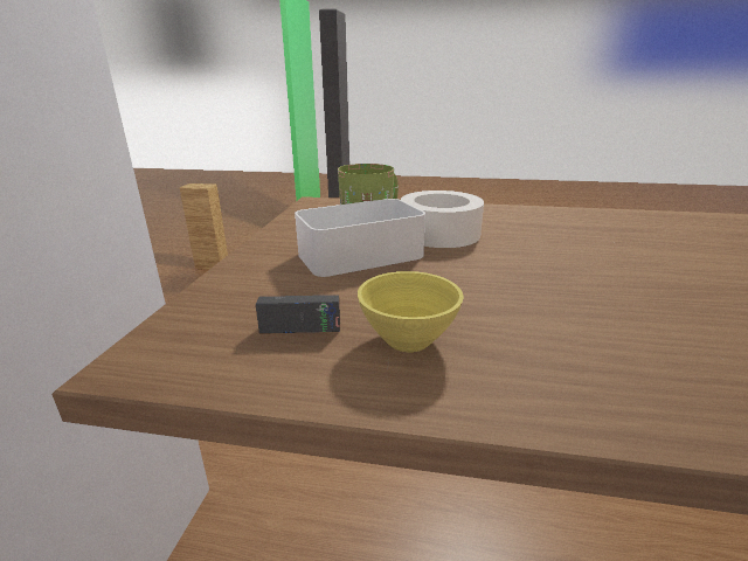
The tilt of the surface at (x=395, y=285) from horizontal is 70 degrees.
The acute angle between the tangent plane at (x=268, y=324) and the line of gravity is 0 degrees.
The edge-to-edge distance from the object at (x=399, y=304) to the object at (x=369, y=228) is 11 cm.
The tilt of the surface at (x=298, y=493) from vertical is 90 degrees.
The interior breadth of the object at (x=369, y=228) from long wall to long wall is 8 cm.
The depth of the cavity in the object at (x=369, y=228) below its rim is 5 cm.
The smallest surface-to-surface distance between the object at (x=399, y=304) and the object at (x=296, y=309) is 2 cm.
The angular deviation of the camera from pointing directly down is 65 degrees.
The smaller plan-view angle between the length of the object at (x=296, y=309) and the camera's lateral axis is 2 degrees.
